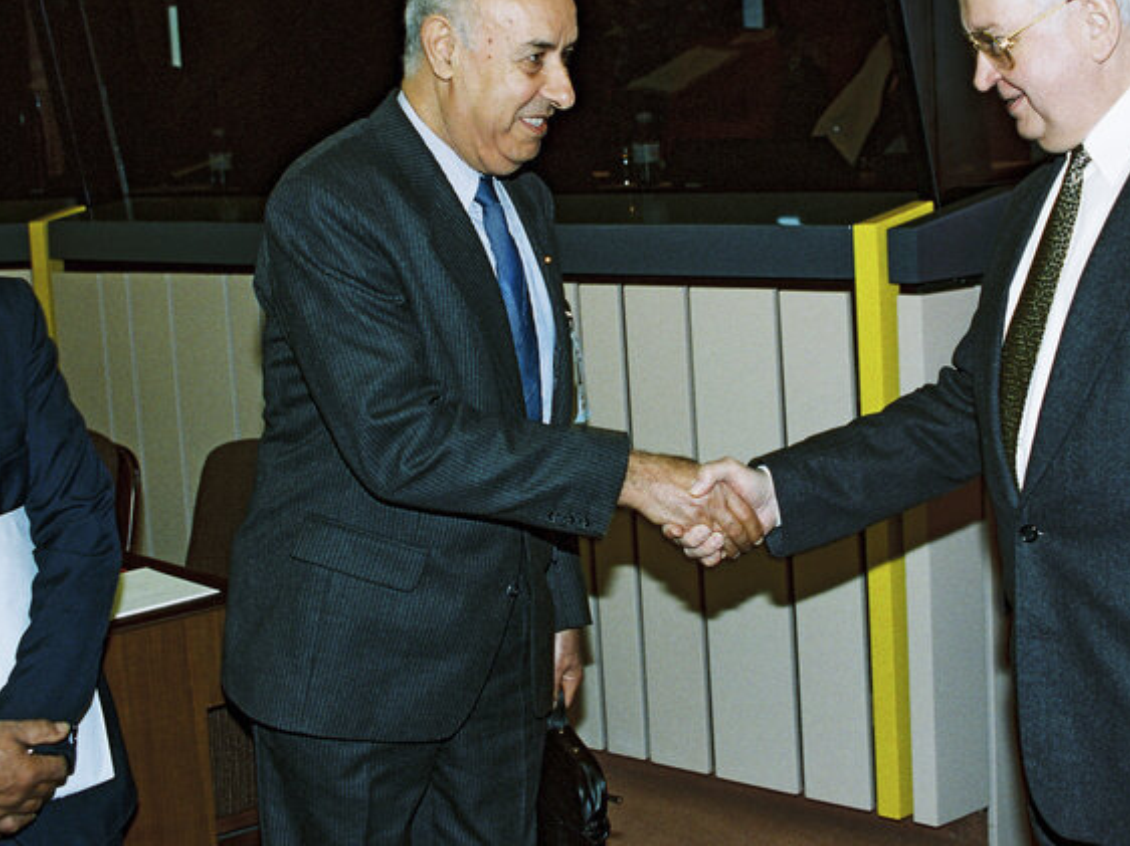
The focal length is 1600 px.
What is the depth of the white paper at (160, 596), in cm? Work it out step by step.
Endpoints: (113, 616), (220, 590)
Actual span ≈ 20.0 cm
Span in the image = sqrt((220 - 113)^2 + (616 - 590)^2) = 110 px
Depth = focal length * actual span / span in the image = 1600 * 20.0 / 110 = 290.9 cm
